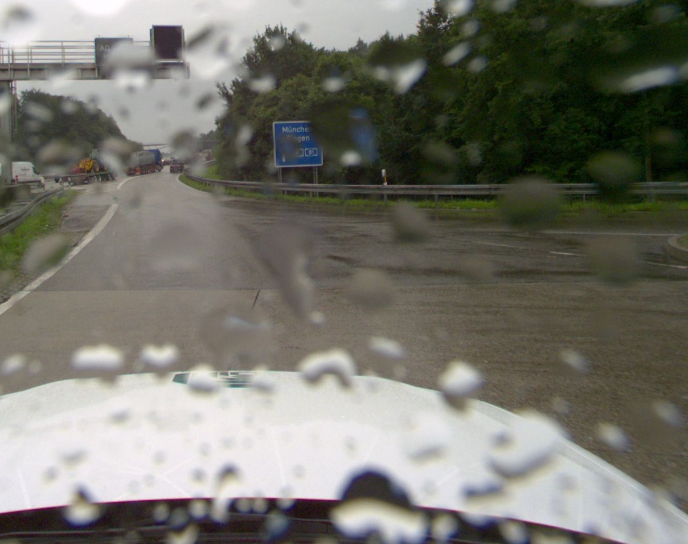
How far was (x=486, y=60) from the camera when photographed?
31.2 metres

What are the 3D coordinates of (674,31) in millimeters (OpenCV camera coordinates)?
(13547, -10167, 25797)

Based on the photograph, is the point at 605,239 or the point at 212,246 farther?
the point at 605,239

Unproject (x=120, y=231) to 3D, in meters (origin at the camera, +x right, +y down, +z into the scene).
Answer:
(-5.21, -0.82, 12.18)

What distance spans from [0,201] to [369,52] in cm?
4630

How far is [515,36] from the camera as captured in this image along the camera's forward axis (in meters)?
32.0

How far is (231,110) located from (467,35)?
23381mm

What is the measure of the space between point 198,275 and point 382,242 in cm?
436

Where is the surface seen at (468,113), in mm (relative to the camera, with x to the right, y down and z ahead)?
(7184, -9484, 34848)

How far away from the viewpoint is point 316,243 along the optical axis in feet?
35.4

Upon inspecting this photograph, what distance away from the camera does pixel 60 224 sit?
13.9 metres

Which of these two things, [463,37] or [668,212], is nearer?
[668,212]

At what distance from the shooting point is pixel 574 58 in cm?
2916

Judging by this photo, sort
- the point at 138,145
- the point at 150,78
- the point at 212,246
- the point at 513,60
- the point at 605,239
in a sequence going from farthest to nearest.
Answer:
the point at 138,145
the point at 513,60
the point at 150,78
the point at 605,239
the point at 212,246

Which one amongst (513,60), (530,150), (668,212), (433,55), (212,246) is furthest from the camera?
(433,55)

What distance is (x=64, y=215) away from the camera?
56.7 feet

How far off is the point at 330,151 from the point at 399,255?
75.9 feet

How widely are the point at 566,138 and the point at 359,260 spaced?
25.2 metres

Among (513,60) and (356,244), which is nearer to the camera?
(356,244)

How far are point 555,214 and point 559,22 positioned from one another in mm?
15683

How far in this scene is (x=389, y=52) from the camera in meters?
50.9

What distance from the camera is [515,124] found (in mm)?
29883

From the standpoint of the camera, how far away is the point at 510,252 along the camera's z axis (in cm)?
1011
